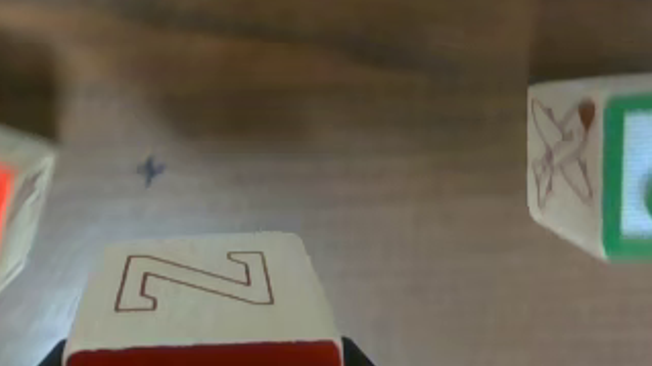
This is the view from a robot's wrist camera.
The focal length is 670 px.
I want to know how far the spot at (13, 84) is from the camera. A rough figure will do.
5 inches
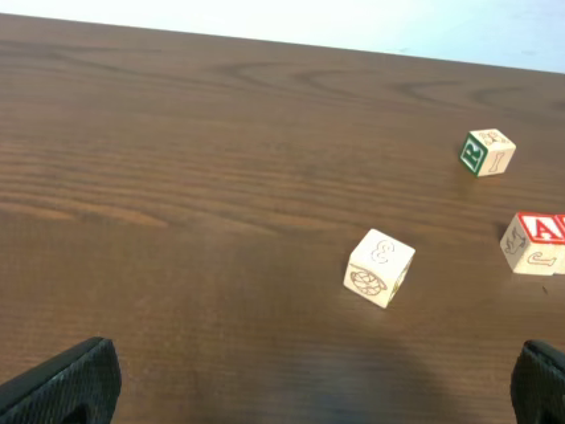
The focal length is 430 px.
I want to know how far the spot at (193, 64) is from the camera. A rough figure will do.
19 inches
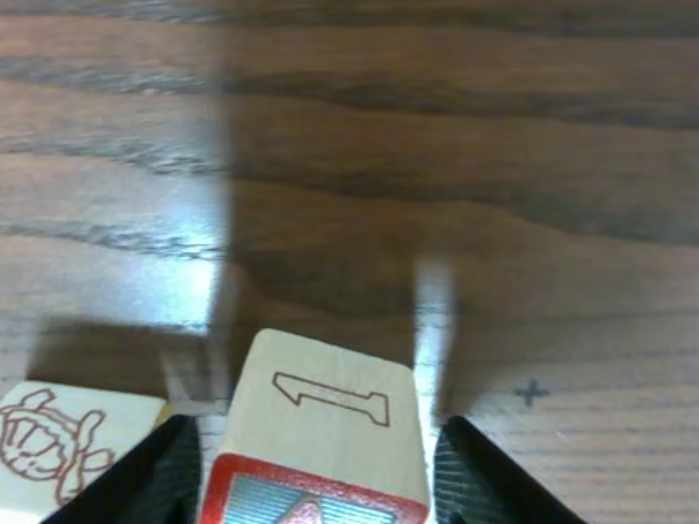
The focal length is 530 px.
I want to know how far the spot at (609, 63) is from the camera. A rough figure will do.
3 inches
